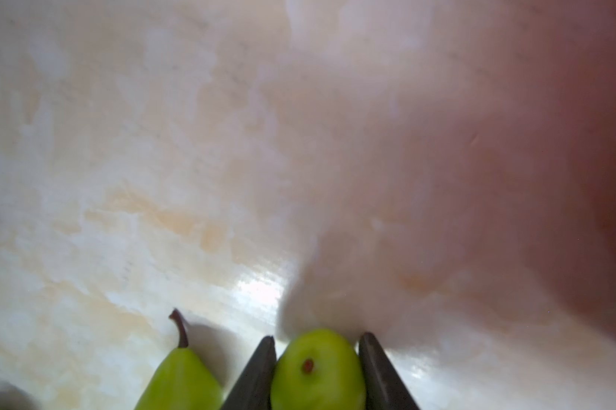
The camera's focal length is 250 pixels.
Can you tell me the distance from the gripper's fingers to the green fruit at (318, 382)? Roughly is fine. 2 cm.
